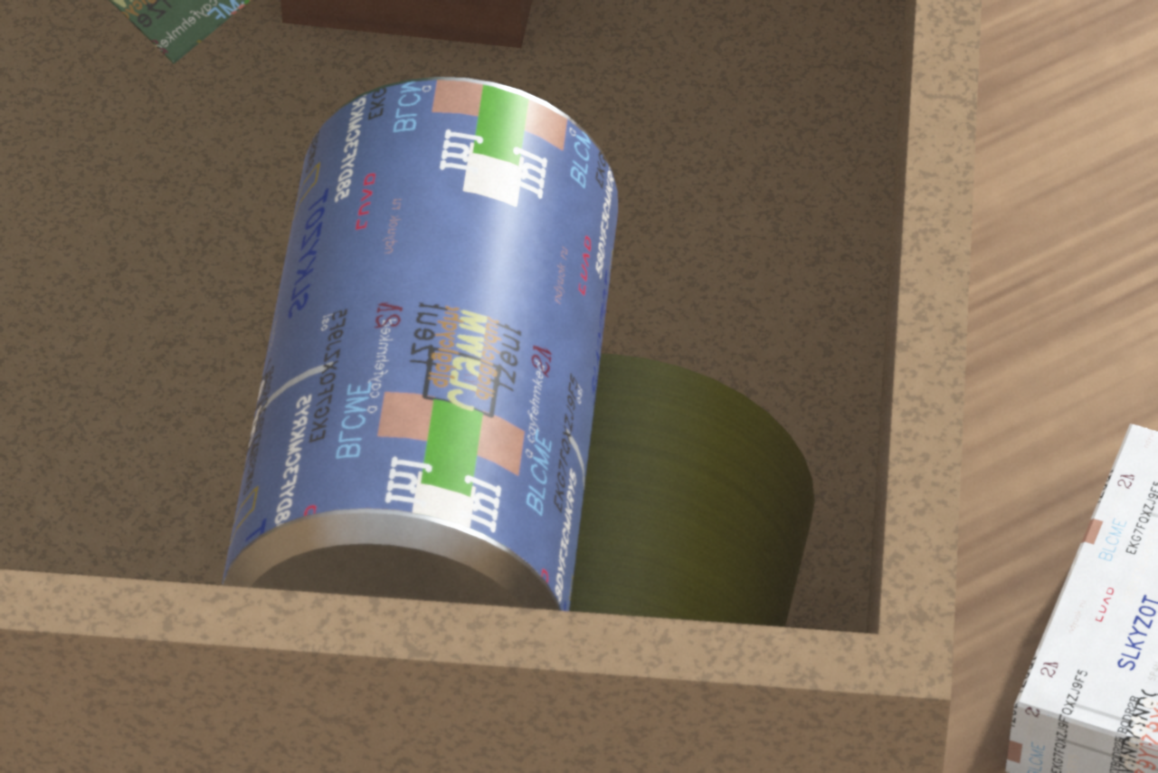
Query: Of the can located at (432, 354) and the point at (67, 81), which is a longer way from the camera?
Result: point at (67, 81)
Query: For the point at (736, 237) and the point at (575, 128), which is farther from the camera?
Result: point at (736, 237)
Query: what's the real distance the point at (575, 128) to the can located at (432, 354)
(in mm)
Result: 76
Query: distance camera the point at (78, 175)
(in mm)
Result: 1004
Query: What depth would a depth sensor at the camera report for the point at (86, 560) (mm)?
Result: 924
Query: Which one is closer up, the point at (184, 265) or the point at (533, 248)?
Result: point at (533, 248)
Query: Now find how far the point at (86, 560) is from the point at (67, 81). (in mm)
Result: 156
